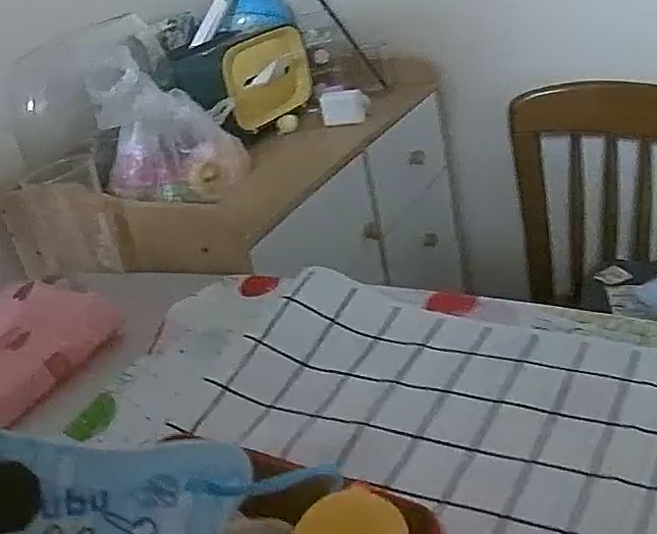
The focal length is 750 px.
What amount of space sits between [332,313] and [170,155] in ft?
1.142

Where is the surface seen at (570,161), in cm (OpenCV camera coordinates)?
(37.2, -17.6, 113.9)

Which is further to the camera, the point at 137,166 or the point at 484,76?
the point at 484,76

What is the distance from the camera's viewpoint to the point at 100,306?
670 mm

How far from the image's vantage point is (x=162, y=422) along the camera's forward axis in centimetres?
55.3

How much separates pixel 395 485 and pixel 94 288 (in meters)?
0.462

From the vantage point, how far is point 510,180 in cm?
125.2

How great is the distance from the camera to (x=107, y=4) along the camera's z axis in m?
1.045

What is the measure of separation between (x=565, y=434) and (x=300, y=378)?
0.660 feet

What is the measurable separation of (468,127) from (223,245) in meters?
0.627

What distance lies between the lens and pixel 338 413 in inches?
20.28

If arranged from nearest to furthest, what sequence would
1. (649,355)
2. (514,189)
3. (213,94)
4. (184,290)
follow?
(649,355)
(184,290)
(213,94)
(514,189)

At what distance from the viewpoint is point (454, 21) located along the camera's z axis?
1165 millimetres

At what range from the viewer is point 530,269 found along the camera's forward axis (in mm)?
1242

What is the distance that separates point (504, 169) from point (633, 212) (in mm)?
228

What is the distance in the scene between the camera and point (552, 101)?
1.072 m

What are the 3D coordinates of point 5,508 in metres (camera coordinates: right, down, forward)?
(-0.088, 0.061, 0.184)

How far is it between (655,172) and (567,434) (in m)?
0.761

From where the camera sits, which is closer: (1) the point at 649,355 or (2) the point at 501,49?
(1) the point at 649,355

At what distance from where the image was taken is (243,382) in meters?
0.556

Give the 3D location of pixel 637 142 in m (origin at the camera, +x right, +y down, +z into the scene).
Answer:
(0.452, -0.203, 1.062)

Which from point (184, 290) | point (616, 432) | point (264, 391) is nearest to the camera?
point (616, 432)
